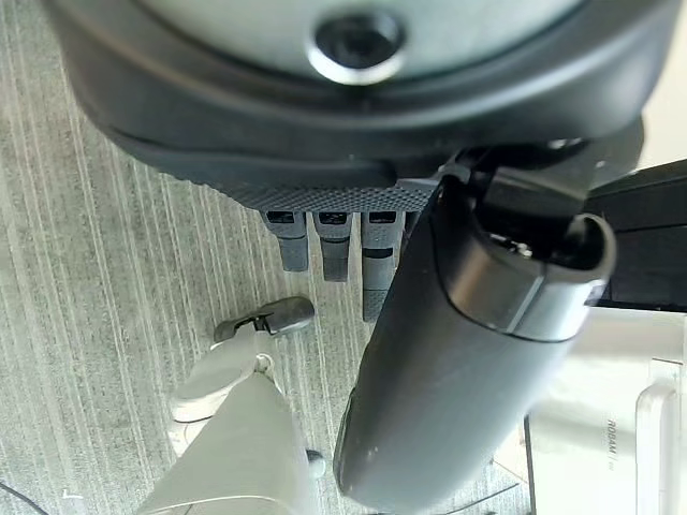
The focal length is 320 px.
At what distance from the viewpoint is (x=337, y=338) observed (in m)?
0.731

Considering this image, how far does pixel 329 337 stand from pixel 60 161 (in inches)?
22.56

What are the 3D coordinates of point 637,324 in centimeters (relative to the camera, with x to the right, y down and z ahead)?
(25.2, 4.8, 29.5)

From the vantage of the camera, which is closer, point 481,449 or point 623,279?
point 481,449

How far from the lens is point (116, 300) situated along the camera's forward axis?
579 mm

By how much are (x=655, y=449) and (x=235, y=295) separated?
25.01 inches

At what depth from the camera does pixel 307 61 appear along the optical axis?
0.049 m

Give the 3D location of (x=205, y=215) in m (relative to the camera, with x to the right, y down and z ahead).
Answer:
(-0.293, -0.107, 0.618)

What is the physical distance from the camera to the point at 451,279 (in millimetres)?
62

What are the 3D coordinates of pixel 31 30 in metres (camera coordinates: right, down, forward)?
(-0.533, -0.392, 0.506)

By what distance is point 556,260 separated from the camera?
6.0 cm

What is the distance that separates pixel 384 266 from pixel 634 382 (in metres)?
0.298

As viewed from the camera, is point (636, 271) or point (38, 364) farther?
point (38, 364)

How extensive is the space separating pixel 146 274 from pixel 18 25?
0.445 m

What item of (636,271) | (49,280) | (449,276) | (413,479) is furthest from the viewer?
(49,280)

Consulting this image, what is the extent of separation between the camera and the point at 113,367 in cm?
58.6

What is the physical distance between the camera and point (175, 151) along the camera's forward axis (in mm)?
58

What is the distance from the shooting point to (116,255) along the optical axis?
574 mm

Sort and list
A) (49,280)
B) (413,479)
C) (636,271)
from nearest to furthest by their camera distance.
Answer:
(413,479)
(636,271)
(49,280)

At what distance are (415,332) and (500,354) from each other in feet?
0.057

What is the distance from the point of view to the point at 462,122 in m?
0.054

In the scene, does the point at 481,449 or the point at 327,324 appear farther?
the point at 327,324
